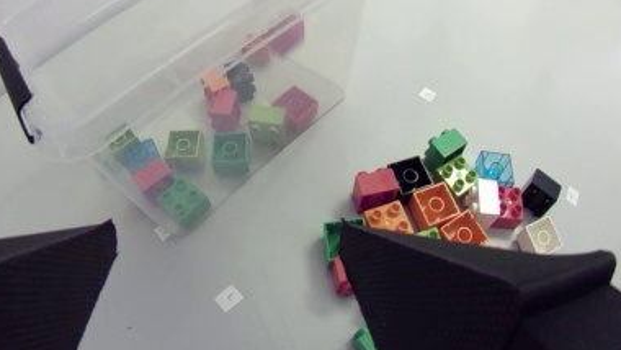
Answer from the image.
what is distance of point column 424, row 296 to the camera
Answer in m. 0.059 meters
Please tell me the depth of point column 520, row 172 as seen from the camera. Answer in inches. 12.9 inches
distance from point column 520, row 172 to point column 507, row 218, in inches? 2.8 inches
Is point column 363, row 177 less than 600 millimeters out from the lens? yes
